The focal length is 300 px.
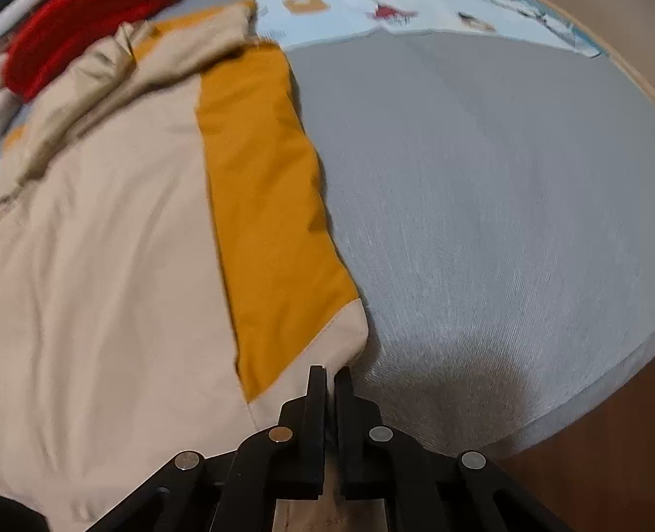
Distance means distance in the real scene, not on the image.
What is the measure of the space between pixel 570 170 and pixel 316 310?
0.220 meters

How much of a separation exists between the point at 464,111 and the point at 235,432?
0.857ft

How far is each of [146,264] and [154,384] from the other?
0.236 ft

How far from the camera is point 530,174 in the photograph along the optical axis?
17.0 cm

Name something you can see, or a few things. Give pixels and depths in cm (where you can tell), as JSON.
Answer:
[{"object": "red knitted garment", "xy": [80, 16]}, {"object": "bed", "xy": [521, 183], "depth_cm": 16.7}, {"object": "jacket", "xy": [105, 256], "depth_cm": 16.6}, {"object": "yellow side panel", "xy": [272, 207], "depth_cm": 16.0}, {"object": "light blue printed sheet", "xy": [399, 12]}]

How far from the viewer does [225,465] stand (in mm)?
63

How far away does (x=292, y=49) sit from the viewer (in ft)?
0.846

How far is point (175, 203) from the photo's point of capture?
17.4 centimetres

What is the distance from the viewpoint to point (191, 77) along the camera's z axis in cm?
25.0

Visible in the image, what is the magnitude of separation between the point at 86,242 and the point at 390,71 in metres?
0.283

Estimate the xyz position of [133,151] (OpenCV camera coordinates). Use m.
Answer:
(-0.164, -0.102, 0.206)

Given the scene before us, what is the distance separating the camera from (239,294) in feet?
0.474

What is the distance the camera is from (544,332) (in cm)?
13.1

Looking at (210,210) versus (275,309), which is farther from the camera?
(210,210)

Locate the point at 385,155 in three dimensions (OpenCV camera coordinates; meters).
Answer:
(0.037, -0.071, 0.183)

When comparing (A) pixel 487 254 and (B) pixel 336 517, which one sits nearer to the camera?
(B) pixel 336 517

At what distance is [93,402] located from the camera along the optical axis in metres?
0.130

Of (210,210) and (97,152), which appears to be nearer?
(210,210)
